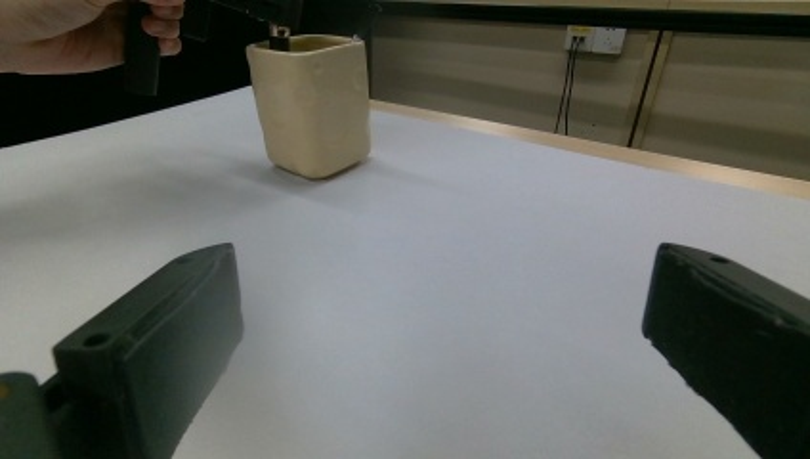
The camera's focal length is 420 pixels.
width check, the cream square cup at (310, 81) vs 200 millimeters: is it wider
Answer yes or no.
No.
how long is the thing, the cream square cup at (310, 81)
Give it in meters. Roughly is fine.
0.14 meters.
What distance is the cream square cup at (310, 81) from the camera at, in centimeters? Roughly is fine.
32 centimeters.
